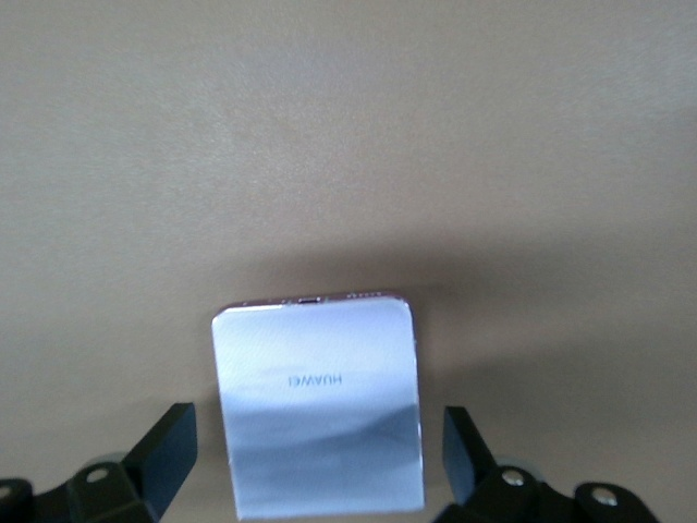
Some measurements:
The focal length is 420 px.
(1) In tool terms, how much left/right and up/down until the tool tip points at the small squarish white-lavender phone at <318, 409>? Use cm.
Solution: 0.1 to the left, 0.7 up
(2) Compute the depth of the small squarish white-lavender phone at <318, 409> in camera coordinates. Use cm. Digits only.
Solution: 15.6
